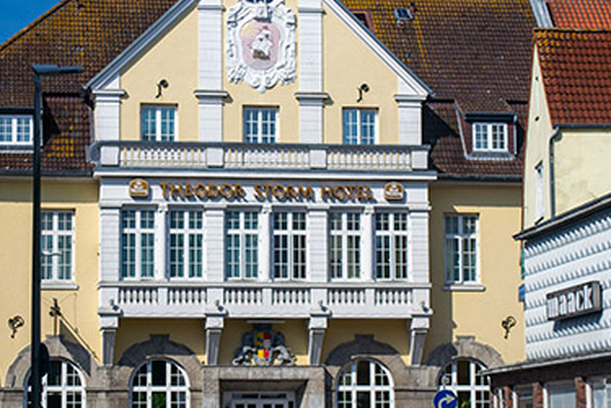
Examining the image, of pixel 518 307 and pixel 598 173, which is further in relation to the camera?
pixel 518 307

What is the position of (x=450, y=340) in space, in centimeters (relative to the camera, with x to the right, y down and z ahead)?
(437, 411, 4535)

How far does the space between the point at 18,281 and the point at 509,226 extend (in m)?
15.0

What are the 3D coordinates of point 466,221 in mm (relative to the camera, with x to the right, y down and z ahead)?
(4952, 526, 46207)

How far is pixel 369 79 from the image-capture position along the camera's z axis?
147 ft

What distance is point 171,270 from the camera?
42963 millimetres

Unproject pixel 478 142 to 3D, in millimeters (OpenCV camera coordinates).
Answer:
(5341, -1891, 46580)

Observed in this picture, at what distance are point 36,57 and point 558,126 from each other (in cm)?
1863

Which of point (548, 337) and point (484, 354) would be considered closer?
point (548, 337)

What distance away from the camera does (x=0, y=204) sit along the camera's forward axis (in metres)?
43.5

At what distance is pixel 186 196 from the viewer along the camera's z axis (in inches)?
1691

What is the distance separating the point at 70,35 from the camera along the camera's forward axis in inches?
1860

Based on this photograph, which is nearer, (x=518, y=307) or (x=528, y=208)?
(x=528, y=208)

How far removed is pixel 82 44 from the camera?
47.0 metres

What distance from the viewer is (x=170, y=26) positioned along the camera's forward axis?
145ft

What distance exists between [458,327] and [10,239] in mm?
13690

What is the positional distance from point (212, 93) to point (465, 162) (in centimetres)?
819

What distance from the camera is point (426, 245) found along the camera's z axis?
44427 mm

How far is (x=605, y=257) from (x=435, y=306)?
16.2 meters

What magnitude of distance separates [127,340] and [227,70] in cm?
844

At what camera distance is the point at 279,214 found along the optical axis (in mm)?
43723
